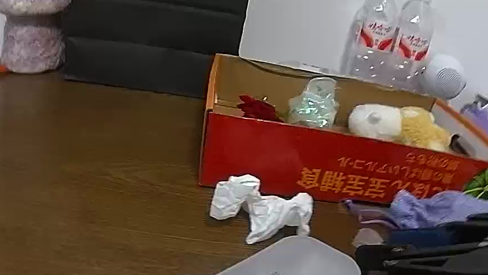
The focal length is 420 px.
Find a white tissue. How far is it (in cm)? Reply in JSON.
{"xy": [270, 211], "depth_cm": 31.5}
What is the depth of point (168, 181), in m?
0.364
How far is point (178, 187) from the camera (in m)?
0.360
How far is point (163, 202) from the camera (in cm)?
33.6
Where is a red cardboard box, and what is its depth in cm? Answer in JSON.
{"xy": [335, 163], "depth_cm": 36.7}
